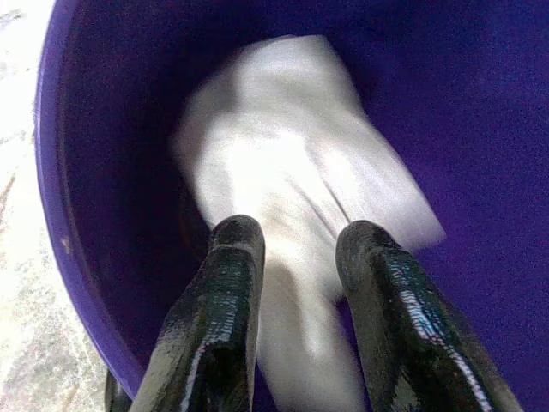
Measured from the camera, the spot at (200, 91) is 21.1 centimetres away.
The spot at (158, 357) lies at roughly 6.1 centimetres from the camera.
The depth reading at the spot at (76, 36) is 11.1 centimetres.
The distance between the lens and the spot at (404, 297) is 6.4 centimetres.
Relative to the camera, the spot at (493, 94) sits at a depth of 23.9 centimetres.
